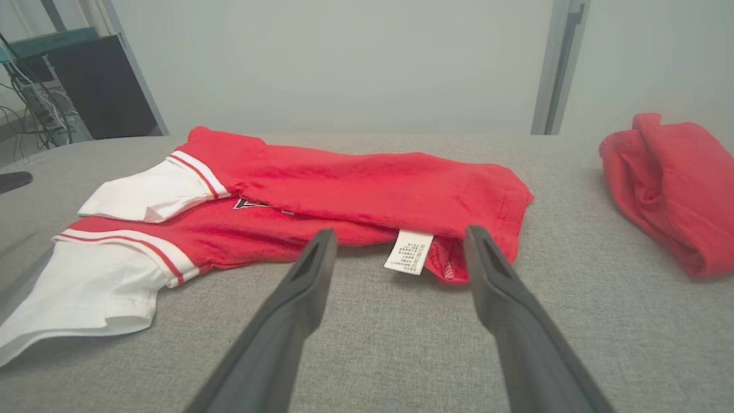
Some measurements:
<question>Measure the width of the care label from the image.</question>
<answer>Approx. 2.4 cm</answer>
